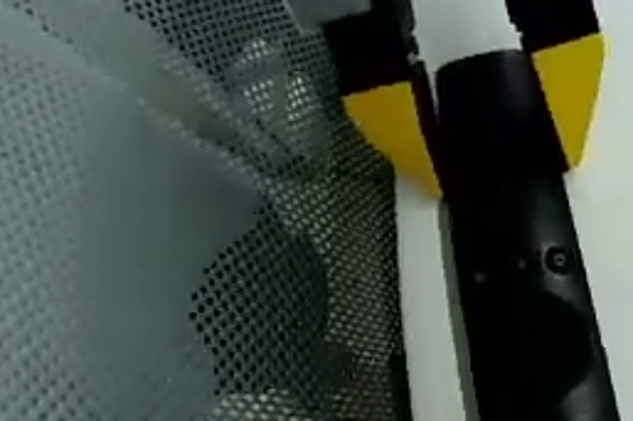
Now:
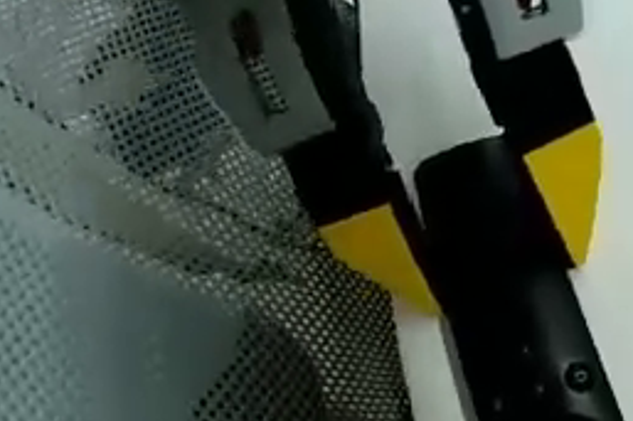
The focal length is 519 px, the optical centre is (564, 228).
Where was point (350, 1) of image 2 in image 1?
out of view
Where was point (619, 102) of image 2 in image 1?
[631, 37]
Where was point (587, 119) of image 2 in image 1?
[593, 30]
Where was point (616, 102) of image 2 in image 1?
[629, 37]
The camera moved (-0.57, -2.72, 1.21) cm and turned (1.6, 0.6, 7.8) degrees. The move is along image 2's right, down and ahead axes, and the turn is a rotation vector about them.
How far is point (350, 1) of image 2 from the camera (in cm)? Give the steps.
Match in image 1: out of view, so can't triangulate
Depth by eye: about 23.8 cm
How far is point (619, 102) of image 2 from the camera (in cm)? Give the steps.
Match in image 1: (631, 37)
Lens distortion: too large to triangulate
Depth by eye: about 18.8 cm
